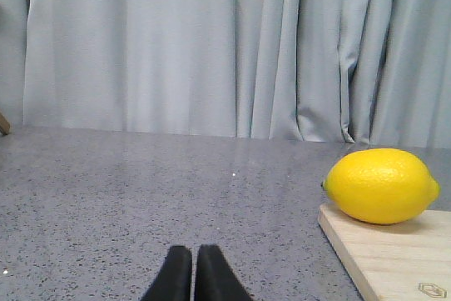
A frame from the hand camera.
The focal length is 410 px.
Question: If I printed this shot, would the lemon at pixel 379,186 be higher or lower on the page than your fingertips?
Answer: higher

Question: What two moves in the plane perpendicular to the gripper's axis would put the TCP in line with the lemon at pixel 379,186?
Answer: right 15.5 centimetres / down 6.9 centimetres

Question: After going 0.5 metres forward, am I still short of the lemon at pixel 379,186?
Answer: no

